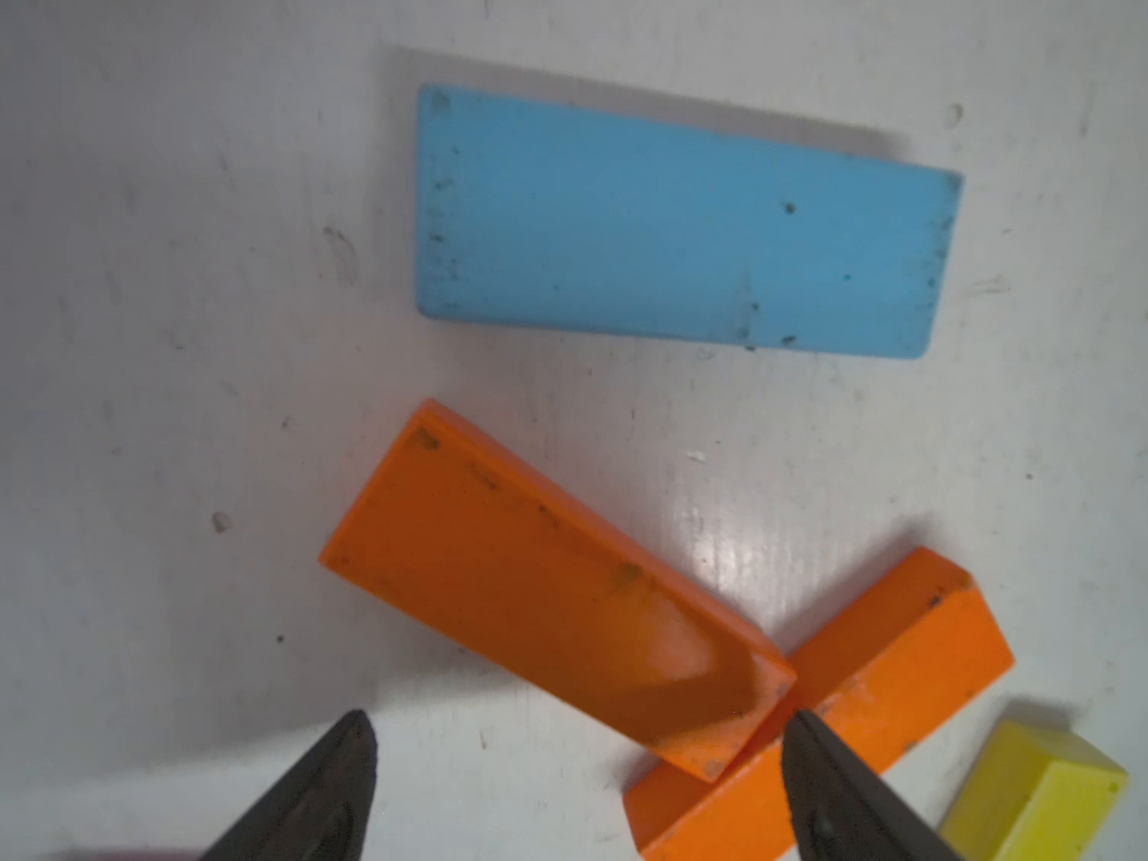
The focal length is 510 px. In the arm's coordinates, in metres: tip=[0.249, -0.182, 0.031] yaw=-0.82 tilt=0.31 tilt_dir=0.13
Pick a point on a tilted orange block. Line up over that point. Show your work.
Tilted orange block: pixel (542, 581)
Where the gripper would land: (555, 719)
Gap right in the picture ≈ -0.003 m
Gap up in the picture ≈ 0.027 m
Picture right, in the arm's axes = (cos(yaw), sin(yaw)) = (cos(-0.82), sin(-0.82)) = (0.682, -0.731)
Picture up, in the arm's axes = (-sin(yaw), cos(yaw)) = (0.731, 0.682)
Move = gap right · picture right + gap up · picture up = -0.003 · (0.682, -0.731) + 0.027 · (0.731, 0.682) = (0.018, 0.021) m
Goal = tip + move = (0.249, -0.182) + (0.018, 0.021) = (0.267, -0.161) m
Length of the move = √(0.018² + 0.021²) = 0.028 m
Lined up to begin with (within 0.02 m)? 0.028 ≥ 0.02, so no
